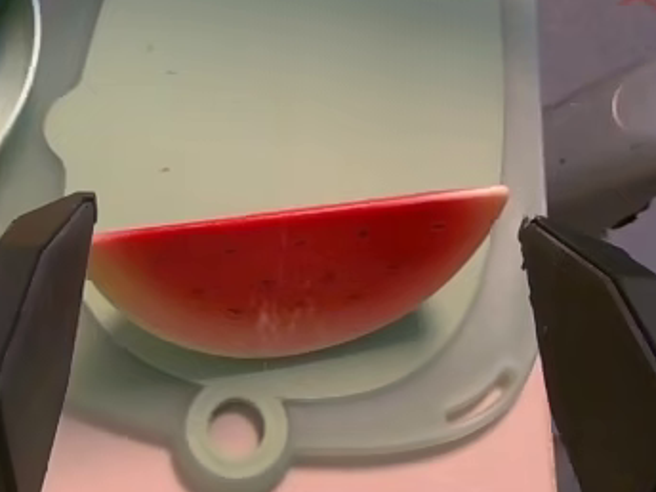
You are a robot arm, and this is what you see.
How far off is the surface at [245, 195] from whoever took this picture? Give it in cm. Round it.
about 30 cm
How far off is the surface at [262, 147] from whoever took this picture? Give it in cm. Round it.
about 31 cm
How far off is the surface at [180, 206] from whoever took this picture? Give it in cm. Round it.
about 29 cm
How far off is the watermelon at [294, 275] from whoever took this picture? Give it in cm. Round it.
about 22 cm
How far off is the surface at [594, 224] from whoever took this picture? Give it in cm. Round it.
about 64 cm
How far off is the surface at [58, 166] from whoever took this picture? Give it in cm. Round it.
about 29 cm
